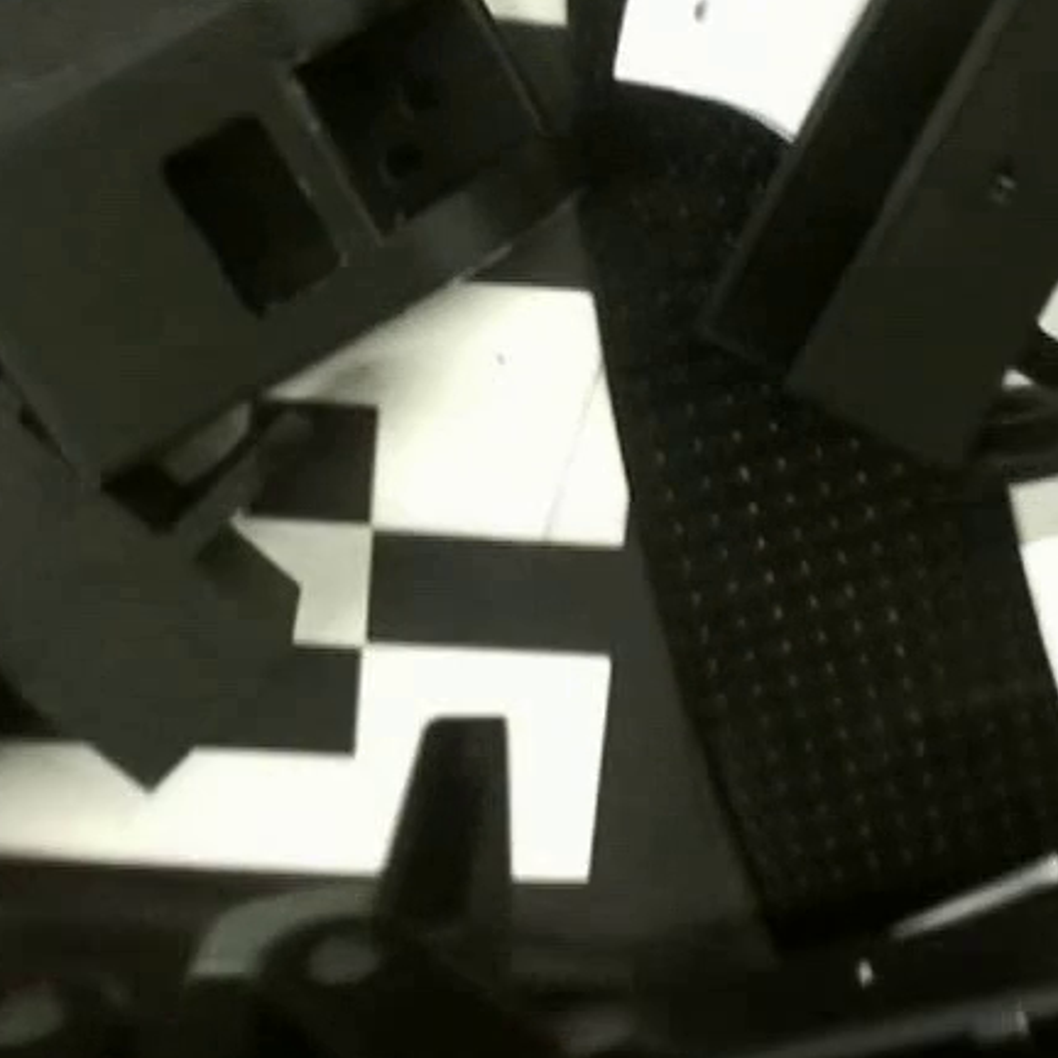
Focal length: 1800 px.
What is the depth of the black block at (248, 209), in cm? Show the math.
Actual size ≈ 4.4 cm
Edge pixels: (156, 50), (330, 348)
Size in pixels = √((330 − 156)² + (348 − 50)²) = 345 px
Distance from the camera = focal length × actual size ÷ size in pixels = 1800 × 4.4 ÷ 345 = 23.0 cm
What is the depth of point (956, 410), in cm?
25.8
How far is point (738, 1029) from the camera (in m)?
0.295
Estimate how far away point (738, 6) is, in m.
0.258
